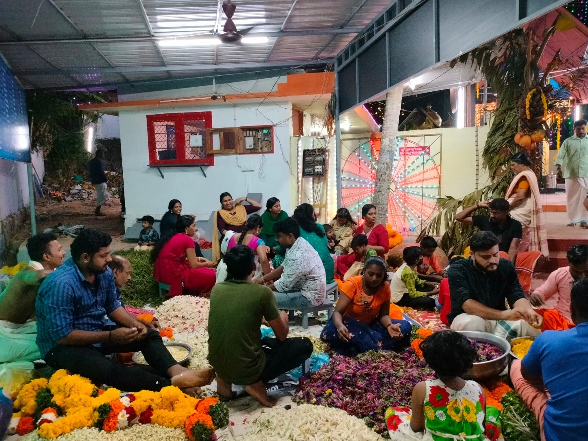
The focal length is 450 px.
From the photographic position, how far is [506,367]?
11.3 ft

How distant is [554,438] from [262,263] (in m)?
3.87

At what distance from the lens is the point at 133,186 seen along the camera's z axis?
1184cm

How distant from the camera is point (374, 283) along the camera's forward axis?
4102 mm

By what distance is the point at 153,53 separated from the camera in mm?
9275

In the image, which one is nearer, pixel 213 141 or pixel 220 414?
pixel 220 414

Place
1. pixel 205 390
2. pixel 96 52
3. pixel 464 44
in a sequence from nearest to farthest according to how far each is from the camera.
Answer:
pixel 205 390, pixel 464 44, pixel 96 52

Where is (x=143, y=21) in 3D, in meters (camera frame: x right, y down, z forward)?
(-2.50, -3.30, 7.38)

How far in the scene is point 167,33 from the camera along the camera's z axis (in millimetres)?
8008

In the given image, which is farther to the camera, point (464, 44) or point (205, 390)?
point (464, 44)

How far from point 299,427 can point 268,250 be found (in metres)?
3.65

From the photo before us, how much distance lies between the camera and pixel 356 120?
43.1 ft

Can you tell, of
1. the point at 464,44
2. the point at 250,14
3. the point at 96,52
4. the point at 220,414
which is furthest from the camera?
the point at 96,52

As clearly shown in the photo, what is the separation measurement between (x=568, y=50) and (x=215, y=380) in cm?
1117

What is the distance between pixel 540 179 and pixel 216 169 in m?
7.62

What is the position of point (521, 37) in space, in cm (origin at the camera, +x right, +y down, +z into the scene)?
(368, -297, 719)

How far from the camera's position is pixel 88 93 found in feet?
51.5

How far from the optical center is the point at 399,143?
39.1ft

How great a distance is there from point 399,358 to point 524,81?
18.4 feet

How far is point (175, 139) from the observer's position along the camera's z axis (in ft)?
38.1

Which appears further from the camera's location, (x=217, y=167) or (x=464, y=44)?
(x=217, y=167)

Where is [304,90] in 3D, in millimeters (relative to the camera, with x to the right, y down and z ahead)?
(241, -3073, 10556)

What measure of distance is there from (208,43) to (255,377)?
693 cm
